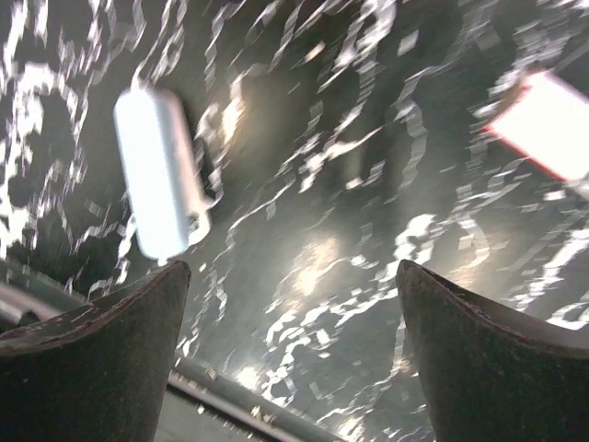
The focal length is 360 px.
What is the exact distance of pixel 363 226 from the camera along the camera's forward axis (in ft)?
0.863

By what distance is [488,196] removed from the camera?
249 millimetres

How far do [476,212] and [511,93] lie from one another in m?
0.080

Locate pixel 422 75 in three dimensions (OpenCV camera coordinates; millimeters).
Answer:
(81, -97, 233)

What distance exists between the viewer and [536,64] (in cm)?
22.5

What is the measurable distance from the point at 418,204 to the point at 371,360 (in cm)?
13.2

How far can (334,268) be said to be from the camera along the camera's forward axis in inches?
10.77

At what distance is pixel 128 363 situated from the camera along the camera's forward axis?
0.094 meters

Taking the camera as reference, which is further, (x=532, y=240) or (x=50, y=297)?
(x=50, y=297)

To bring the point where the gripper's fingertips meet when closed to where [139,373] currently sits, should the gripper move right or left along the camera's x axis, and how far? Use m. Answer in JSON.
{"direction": "left", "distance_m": 0.043}

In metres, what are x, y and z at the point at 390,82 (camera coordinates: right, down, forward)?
(0.061, -0.094, 0.236)

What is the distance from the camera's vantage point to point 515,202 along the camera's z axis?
24.8cm

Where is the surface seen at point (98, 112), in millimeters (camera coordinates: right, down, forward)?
(-144, -81, 259)

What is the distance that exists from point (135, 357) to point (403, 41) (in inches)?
9.08

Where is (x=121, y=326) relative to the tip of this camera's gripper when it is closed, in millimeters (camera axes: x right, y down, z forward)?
(-43, 6, -58)

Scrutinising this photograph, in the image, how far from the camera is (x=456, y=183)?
0.816 feet

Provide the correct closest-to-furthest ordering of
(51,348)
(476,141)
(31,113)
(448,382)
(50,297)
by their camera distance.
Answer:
(51,348) → (448,382) → (476,141) → (31,113) → (50,297)

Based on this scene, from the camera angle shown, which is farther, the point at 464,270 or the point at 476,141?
the point at 464,270

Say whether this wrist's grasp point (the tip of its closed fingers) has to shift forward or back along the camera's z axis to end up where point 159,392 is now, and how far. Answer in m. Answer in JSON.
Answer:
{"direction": "back", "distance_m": 0.033}

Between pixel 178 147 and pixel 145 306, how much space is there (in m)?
0.156

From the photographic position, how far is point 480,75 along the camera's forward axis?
0.230 m

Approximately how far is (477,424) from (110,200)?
10.85 inches

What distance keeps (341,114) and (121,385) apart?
206 millimetres

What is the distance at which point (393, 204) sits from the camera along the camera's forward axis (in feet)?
0.843

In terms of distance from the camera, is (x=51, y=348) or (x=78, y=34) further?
(x=78, y=34)

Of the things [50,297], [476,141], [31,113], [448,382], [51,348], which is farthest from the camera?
[50,297]

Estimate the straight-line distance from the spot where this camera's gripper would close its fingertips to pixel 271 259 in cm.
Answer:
12.9
